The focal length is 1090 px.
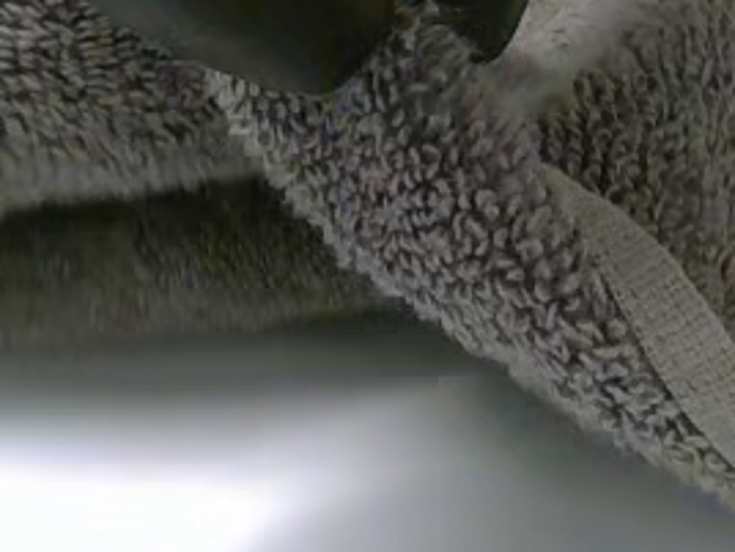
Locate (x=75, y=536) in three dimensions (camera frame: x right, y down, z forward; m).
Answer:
(-0.039, 0.034, 0.152)

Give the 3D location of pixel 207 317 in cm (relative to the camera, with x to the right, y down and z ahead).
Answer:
(-2.6, 0.6, 18.2)

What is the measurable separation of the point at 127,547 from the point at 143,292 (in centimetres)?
4.5

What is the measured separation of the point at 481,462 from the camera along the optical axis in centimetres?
16.3

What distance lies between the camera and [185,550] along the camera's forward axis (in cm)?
15.0

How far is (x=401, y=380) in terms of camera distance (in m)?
0.18

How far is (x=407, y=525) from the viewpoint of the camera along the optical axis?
153 mm

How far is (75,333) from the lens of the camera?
0.18 meters

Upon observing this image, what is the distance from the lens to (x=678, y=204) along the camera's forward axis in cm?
15.6

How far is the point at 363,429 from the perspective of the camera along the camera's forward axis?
16.7 cm

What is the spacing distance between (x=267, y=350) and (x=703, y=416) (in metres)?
0.08

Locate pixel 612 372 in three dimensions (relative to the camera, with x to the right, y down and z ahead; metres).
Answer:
(0.029, 0.011, 0.129)

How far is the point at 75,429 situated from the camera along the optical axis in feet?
0.55

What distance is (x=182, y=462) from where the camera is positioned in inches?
6.38

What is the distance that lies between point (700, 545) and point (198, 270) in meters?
0.09
